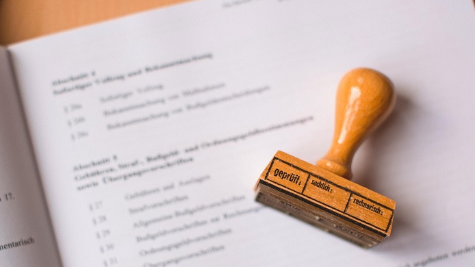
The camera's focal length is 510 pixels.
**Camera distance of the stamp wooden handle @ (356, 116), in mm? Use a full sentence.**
The stamp wooden handle @ (356, 116) lies at roughly 217mm from the camera.

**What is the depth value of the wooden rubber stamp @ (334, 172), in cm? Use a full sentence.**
The wooden rubber stamp @ (334, 172) has a depth from the camera of 21.3cm.

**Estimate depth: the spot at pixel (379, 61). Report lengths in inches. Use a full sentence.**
From where the picture was taken, the spot at pixel (379, 61) is about 9.6in away.

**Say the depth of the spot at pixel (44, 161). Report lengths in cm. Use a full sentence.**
Relative to the camera, the spot at pixel (44, 161) sits at a depth of 24.2cm.

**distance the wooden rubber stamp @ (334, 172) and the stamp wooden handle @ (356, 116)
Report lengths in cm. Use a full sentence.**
A string stretched from the wooden rubber stamp @ (334, 172) to the stamp wooden handle @ (356, 116) would measure 2.6cm.

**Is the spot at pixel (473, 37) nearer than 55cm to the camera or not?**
yes

